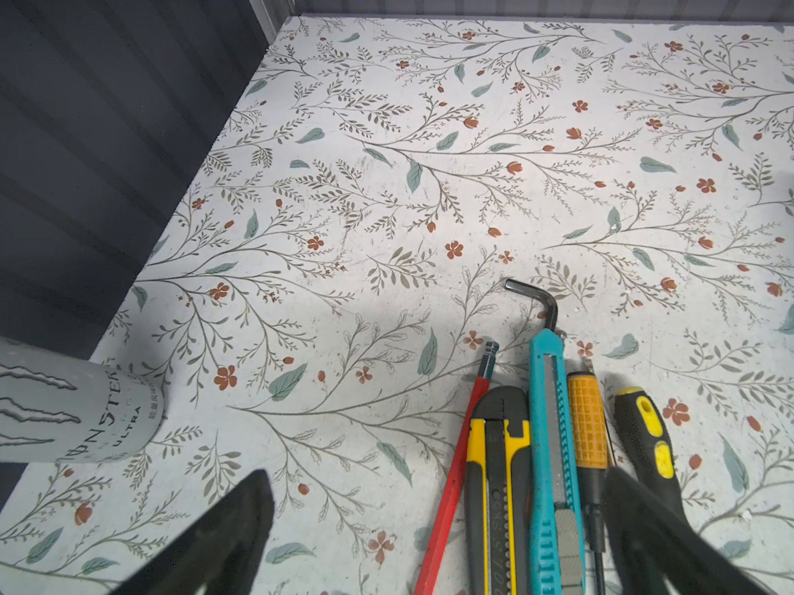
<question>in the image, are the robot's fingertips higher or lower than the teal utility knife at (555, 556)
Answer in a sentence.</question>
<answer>The robot's fingertips are higher in the image.</answer>
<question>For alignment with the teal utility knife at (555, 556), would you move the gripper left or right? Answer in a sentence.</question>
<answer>Compared with the jaws, the teal utility knife at (555, 556) is off to the right.</answer>
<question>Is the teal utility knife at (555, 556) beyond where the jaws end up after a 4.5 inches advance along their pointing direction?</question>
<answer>no</answer>
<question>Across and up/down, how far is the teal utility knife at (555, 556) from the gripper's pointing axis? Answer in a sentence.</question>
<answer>The in-plane displacement from the gripper axis to the teal utility knife at (555, 556) amounts to 2.8 inches to the right and 4.8 inches down.</answer>
